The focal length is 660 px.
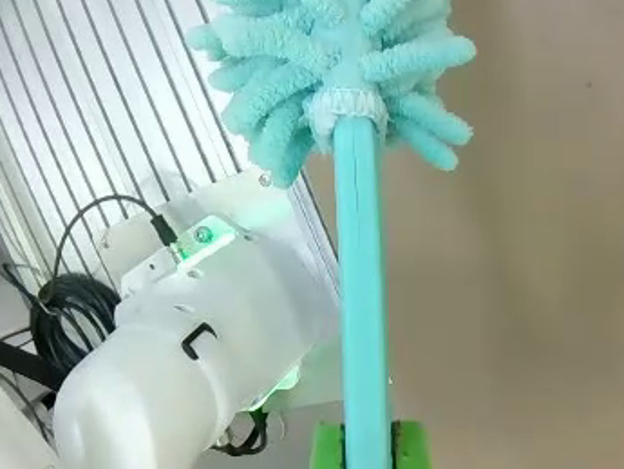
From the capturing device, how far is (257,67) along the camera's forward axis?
14.4cm

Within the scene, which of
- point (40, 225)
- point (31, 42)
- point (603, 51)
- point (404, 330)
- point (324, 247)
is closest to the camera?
point (603, 51)

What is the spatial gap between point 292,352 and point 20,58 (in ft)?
1.407

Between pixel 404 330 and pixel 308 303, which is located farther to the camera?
pixel 308 303

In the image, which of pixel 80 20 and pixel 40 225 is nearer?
pixel 80 20

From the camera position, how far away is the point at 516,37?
13.23 inches

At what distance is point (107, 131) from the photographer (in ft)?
2.079

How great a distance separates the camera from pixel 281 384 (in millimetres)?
623

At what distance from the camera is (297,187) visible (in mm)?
570

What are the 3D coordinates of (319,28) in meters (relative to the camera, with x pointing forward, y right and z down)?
(0.140, 0.001, -0.046)

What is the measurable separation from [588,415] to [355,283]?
13.21 inches

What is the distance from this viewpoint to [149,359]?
1.431 ft

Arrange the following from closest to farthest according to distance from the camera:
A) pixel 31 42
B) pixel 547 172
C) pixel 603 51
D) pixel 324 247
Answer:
pixel 603 51, pixel 547 172, pixel 324 247, pixel 31 42

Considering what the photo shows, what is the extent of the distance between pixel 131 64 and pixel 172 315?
264mm

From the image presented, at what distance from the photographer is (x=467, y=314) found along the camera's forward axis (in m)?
0.403

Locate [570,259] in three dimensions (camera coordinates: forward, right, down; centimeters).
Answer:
(36.6, 15.4, 1.4)

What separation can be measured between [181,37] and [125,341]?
28.0cm

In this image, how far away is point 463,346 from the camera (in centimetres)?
41.2

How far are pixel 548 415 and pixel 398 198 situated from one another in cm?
17.7

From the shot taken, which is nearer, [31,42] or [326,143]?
[326,143]

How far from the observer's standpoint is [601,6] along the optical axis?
0.313 meters

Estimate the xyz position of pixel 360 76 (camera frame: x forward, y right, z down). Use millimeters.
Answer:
(136, 10, -34)

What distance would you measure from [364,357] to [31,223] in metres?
0.689
